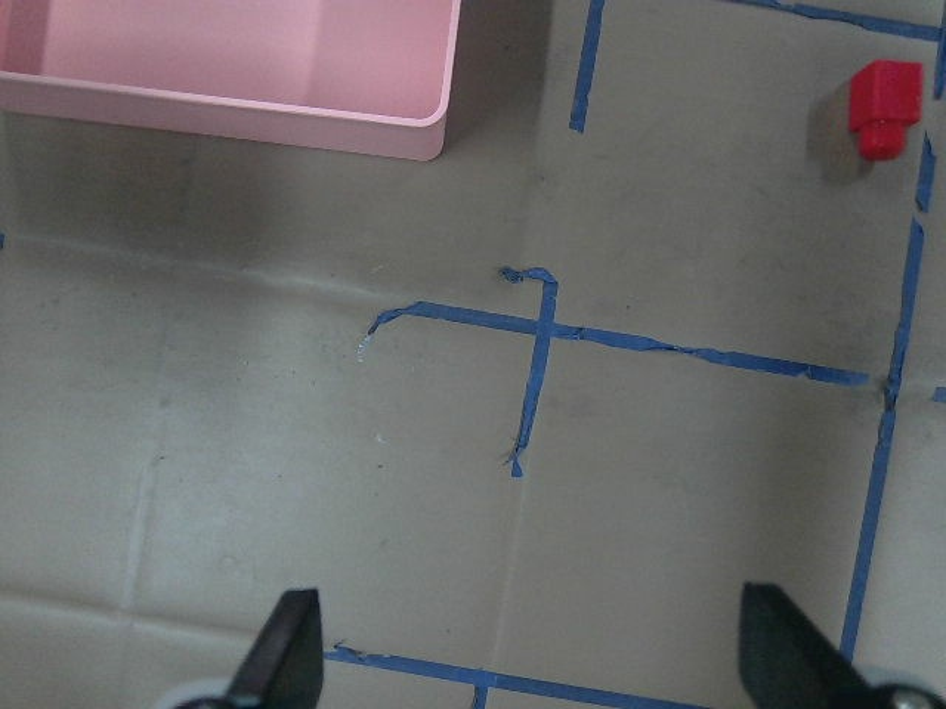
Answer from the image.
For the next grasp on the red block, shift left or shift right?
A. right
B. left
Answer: A
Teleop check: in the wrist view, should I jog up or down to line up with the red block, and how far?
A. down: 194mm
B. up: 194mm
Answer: B
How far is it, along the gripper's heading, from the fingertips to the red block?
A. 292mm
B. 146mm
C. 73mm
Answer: A
